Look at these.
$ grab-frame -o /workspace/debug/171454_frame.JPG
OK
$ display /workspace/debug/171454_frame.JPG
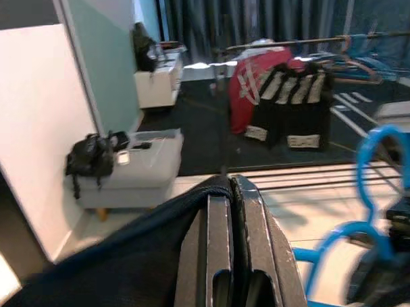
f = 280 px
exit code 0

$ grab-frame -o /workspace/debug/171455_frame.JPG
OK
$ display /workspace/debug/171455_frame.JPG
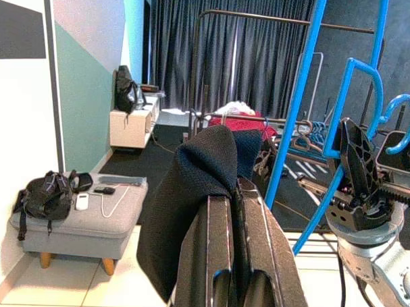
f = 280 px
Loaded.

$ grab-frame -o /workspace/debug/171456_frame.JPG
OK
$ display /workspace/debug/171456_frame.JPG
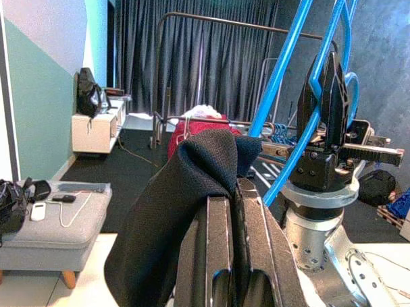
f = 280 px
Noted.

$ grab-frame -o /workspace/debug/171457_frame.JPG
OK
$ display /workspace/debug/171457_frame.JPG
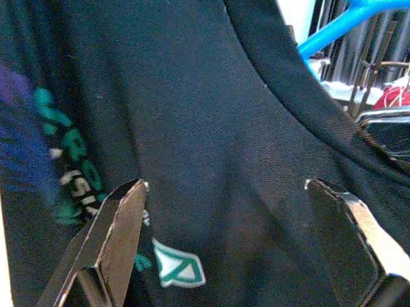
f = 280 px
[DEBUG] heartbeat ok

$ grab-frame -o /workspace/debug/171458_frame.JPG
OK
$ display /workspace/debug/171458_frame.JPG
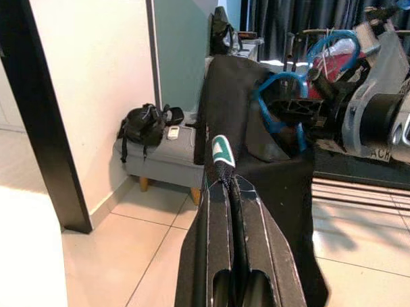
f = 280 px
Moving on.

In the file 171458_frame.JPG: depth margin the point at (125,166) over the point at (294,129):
952 mm
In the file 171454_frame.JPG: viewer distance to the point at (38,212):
1000 mm
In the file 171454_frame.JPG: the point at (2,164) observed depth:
886 mm
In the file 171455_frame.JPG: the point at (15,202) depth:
1083 mm
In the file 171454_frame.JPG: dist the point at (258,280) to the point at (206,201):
29 mm
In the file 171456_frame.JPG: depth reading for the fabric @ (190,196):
87 mm
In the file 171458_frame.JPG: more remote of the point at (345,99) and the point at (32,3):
the point at (32,3)
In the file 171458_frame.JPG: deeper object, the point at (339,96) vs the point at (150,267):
the point at (150,267)
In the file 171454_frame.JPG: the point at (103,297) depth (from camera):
90 mm
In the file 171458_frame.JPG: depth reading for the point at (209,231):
74 mm
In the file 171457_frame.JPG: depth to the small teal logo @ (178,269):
157 mm
